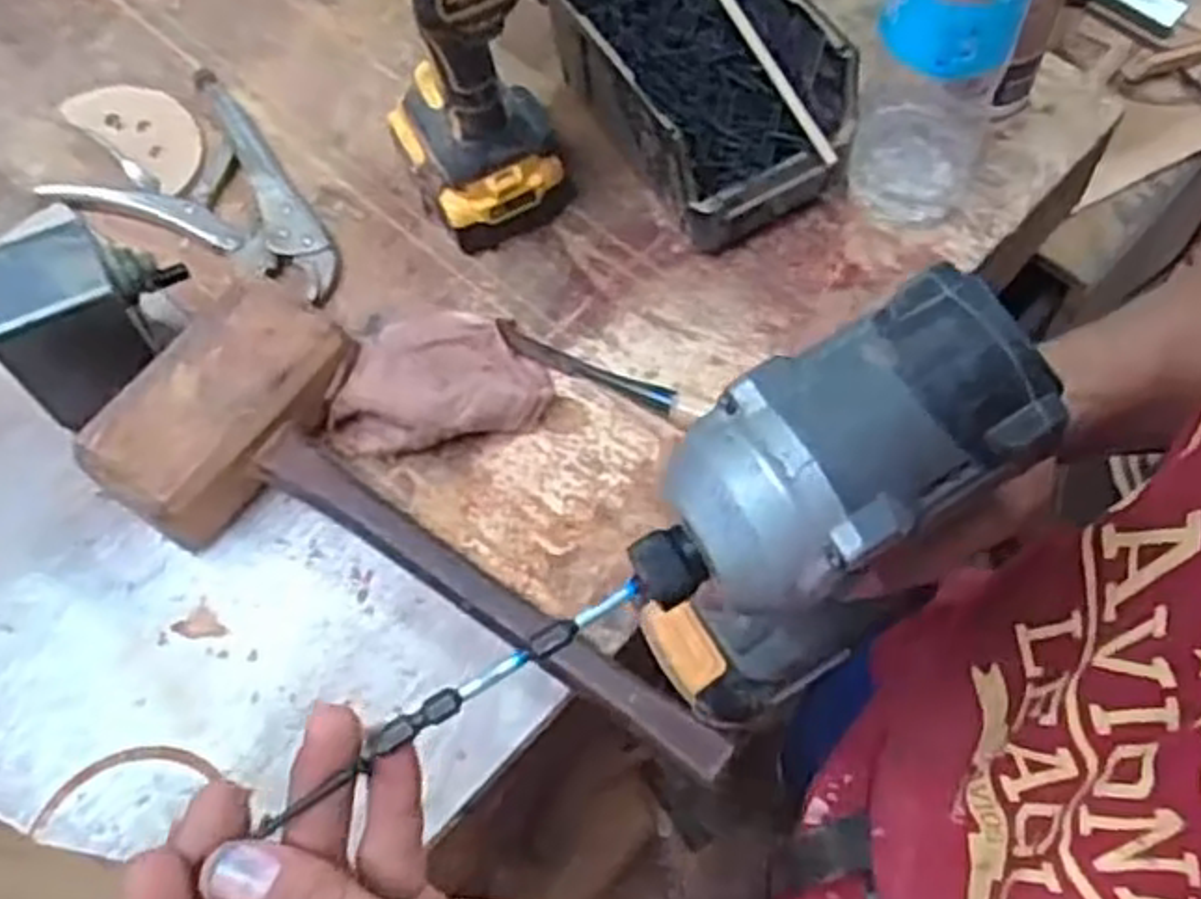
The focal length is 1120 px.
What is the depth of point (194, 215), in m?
0.74
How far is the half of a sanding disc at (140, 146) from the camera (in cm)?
77.8
